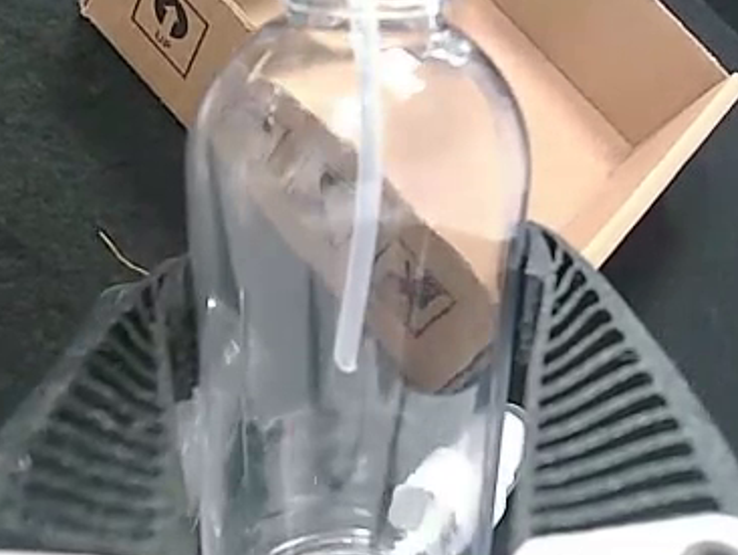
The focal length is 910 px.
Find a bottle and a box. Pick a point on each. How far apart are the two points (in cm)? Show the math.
Bottle: pixel (335, 535), depth ≈ 12.1 cm
Box: pixel (618, 89), depth ≈ 33.7 cm
Gap across the image ≈ 11.3 cm
Depth gap = 33.7 - 12.1 = 21.6 cm
Total distance = sqrt(gap across the image^2 + depth gap^2) = sqrt(11.3^2 + 21.6^2) = 24.4 cm
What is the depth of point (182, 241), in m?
0.24
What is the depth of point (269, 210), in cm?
11.5
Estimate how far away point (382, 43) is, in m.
0.11
